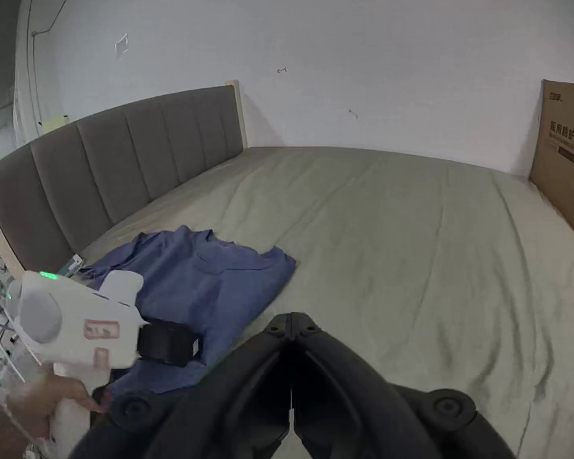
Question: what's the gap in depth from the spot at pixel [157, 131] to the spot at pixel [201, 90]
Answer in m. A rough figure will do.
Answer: 0.14 m

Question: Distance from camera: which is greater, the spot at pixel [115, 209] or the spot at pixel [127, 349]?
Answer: The spot at pixel [115, 209]

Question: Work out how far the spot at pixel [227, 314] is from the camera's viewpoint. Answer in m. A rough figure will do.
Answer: 0.30 m

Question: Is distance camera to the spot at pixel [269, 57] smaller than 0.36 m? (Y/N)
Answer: N

